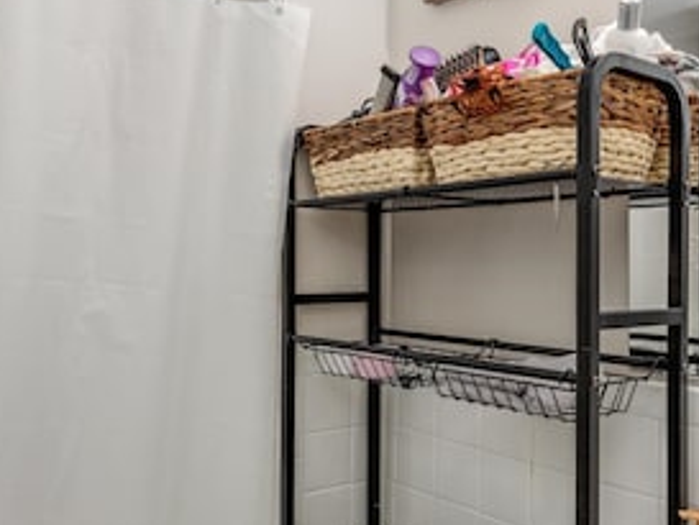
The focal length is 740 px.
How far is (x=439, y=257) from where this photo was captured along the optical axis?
143 centimetres

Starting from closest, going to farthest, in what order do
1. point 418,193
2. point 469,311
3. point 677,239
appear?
point 677,239 → point 418,193 → point 469,311

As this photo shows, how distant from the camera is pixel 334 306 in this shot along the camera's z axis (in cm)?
148

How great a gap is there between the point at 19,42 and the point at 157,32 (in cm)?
22

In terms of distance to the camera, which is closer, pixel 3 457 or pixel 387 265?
pixel 3 457

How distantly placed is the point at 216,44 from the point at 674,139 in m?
0.75

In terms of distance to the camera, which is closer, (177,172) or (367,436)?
(177,172)

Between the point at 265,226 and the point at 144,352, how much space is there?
0.30m

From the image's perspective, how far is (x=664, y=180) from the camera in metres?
0.96

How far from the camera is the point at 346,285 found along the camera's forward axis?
1493 mm

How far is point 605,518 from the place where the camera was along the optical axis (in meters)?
1.10

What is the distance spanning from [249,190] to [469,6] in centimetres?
55

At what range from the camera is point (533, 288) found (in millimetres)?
1250

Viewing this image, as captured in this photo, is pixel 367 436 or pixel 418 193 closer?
pixel 418 193

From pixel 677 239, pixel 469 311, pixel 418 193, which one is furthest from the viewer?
pixel 469 311

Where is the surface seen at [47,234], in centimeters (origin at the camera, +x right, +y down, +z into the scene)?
(-46, -4, 113)

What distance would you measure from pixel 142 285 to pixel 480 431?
0.64 meters

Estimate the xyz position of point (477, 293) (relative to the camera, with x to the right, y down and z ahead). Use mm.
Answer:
(235, 57, 1352)

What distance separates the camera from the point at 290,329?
4.59 ft

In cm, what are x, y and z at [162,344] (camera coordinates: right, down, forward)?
(-31, 14, 122)

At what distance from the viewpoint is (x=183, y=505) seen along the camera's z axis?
1261mm

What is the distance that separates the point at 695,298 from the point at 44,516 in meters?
1.02

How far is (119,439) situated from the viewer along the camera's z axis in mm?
1187
